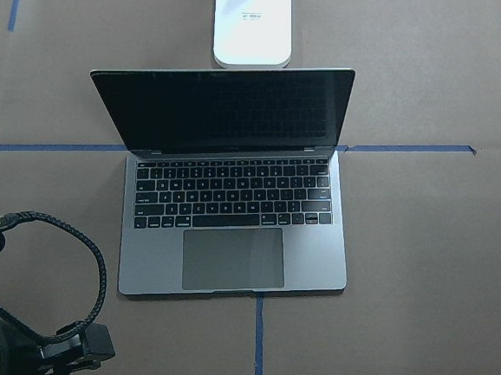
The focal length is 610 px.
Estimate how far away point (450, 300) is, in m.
0.821
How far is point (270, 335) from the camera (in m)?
0.797
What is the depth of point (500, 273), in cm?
83.0
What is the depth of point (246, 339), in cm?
79.8
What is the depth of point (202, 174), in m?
0.872
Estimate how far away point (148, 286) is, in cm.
81.5
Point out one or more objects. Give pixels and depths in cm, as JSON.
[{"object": "white desk lamp", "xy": [252, 9], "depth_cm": 96.1}]
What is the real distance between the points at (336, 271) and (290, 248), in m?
0.070
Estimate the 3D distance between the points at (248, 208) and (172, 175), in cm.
12.0
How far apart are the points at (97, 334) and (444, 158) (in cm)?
59.6
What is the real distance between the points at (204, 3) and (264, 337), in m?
0.553
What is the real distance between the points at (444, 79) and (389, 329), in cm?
40.5
